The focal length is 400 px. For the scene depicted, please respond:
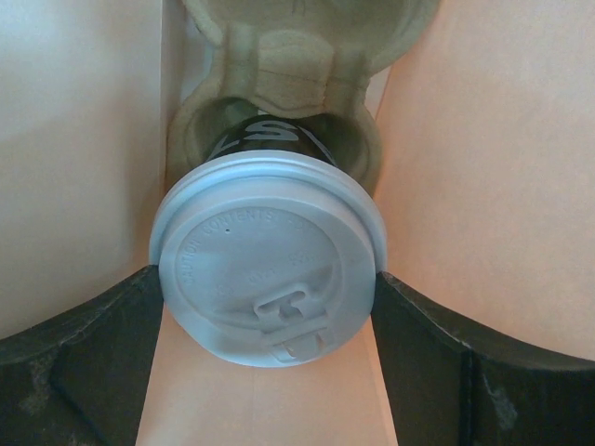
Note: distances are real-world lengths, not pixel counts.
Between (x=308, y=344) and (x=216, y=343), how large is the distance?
0.111ft

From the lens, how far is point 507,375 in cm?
6.4

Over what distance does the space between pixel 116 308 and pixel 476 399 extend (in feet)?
0.277

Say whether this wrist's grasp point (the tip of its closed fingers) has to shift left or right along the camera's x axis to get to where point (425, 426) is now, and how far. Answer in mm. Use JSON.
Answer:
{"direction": "right", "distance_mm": 42}

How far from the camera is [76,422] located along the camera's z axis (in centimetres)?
7.8

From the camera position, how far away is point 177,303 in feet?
0.455

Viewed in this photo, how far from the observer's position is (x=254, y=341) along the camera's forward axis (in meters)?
0.147

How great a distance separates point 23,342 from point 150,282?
5.2 cm

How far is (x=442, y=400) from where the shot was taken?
0.087 m

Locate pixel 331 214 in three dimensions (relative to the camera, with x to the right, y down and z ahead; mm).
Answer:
(10, -3, 126)

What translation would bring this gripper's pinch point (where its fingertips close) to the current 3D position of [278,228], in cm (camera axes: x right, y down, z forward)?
(0.5, -1.8, -2.0)

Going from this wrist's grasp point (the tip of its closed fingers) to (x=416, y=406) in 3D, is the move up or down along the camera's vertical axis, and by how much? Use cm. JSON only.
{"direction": "down", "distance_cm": 2.6}

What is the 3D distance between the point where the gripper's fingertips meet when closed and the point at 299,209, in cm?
3.6

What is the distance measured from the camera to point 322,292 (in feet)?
0.459

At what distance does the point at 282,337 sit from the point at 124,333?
6.0 cm

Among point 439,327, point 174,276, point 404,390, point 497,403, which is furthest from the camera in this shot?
point 174,276

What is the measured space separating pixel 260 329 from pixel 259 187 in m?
0.054

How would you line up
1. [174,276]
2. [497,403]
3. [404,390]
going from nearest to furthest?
[497,403], [404,390], [174,276]

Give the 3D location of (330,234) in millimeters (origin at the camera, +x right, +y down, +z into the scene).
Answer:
(10, 4, 129)

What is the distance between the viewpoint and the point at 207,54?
0.220m

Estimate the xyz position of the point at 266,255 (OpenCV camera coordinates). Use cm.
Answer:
(-1.0, 1.1, 13.3)

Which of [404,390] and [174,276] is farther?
[174,276]

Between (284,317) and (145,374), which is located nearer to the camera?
(145,374)

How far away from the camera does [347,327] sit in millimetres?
145

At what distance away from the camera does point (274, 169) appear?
0.128 m

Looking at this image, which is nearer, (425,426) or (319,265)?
(425,426)

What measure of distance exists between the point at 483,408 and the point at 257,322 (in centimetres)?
8.7
